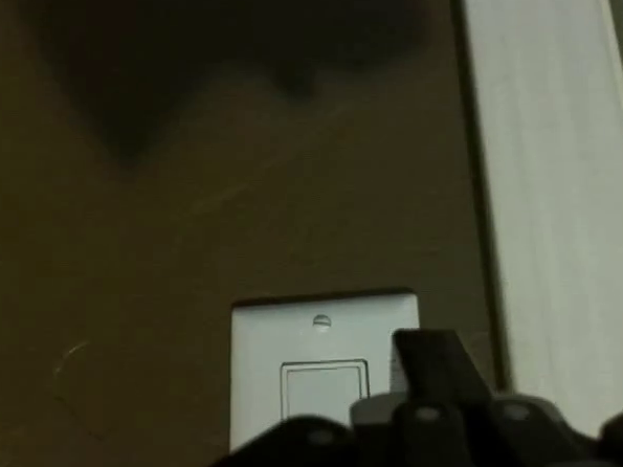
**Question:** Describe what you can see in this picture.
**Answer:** A white rocker light switch on a brown wall beside pale trim, with part of a dark gripper in front of it and a shadow above.

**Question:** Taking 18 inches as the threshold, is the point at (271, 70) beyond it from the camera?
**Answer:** nope

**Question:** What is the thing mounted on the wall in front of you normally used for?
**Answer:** Turning lights on and off

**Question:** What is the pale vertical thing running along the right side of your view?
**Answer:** White trim, like a door frame

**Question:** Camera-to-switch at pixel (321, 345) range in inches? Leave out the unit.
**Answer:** 11.8

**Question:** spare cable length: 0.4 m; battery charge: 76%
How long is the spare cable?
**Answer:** 0.4 m

